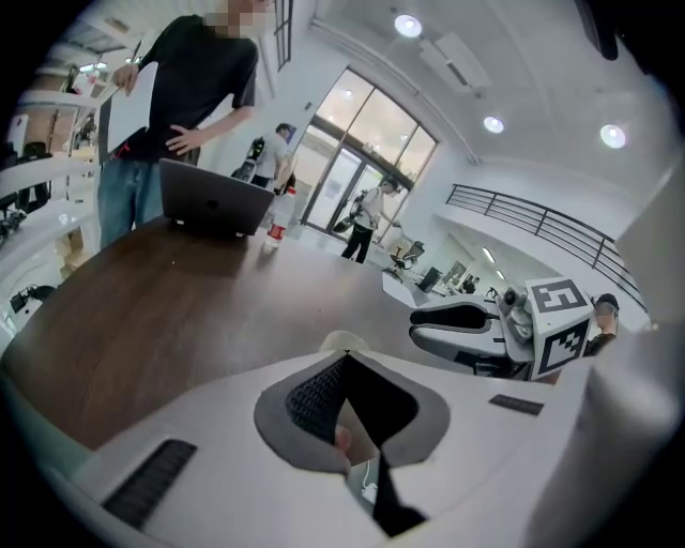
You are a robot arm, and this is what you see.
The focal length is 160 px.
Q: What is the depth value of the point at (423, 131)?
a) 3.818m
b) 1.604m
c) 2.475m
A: a)
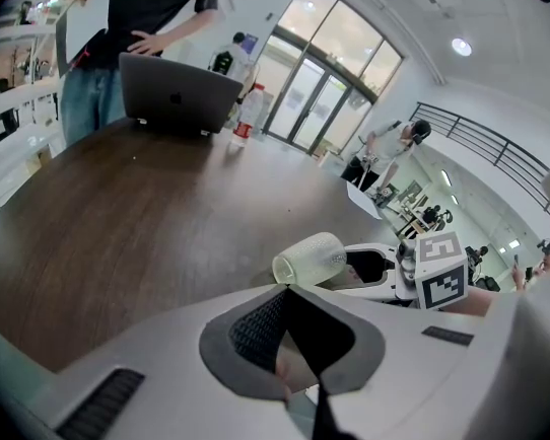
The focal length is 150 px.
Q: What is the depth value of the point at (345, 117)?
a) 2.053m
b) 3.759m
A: b)
